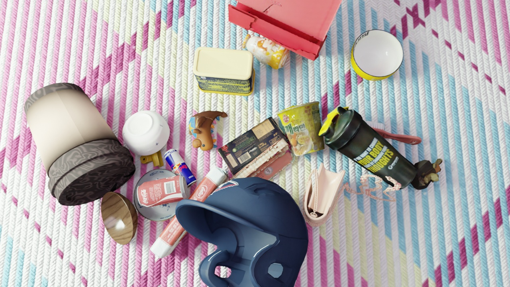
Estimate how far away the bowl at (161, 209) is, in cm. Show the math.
Edges: (158, 168), (157, 221)
Physical size ≈ 11.8 cm
Size in pixels = √((158 - 157)² + (221 - 168)²) = 53 px
Focal length ≈ 370 px
Depth = focal length × physical size / size in pixels = 370 × 11.8 / 53 = 82.4 cm
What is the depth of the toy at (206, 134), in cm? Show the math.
Edges: (207, 110), (207, 150)
Physical size ≈ 9.3 cm
Size in pixels = 150 - 110 = 40 px
Depth = focal length × physical size / size in pixels = 370 × 9.3 / 40 = 86.0 cm
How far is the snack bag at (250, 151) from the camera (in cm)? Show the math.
Edges: (229, 169), (286, 136)
Physical size ≈ 15.2 cm
Size in pixels = √((286 - 229)² + (169 - 136)²) = 66 px
Depth = focal length × physical size / size in pixels = 370 × 15.2 / 66 = 85.2 cm
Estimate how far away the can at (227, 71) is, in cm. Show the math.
Edges: (193, 71), (254, 71)
Physical size ≈ 14.1 cm
Size in pixels = 254 - 193 = 61 px
Depth = focal length × physical size / size in pixels = 370 × 14.1 / 61 = 85.5 cm
